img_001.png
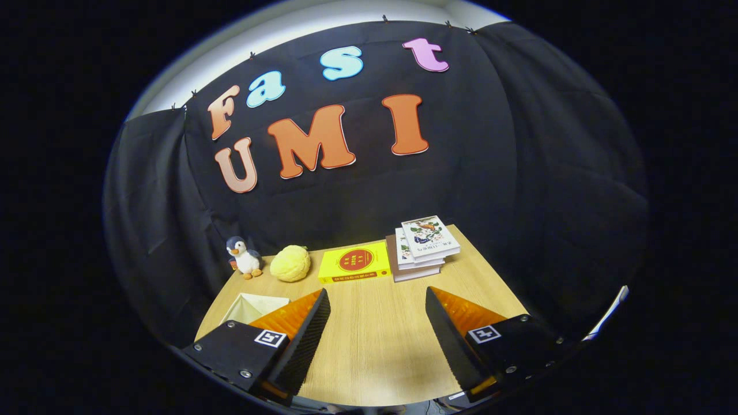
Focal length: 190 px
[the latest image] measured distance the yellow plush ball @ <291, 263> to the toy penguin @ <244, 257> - 299mm
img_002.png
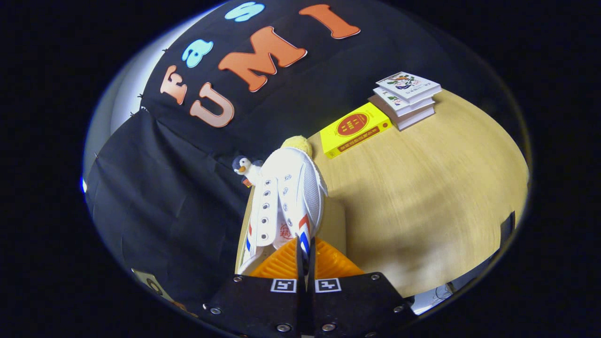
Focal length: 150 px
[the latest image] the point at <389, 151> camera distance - 403mm
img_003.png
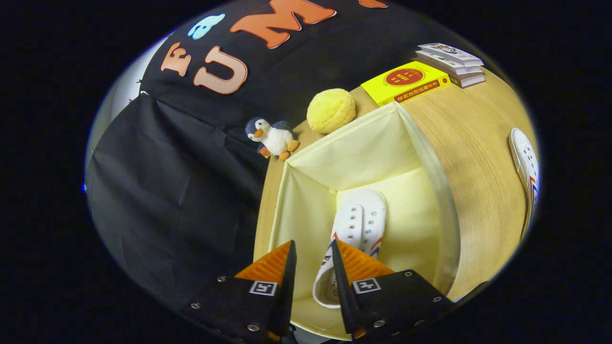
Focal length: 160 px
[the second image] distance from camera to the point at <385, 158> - 400mm
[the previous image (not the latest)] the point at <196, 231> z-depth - 756mm
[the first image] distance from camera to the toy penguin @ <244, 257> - 697mm
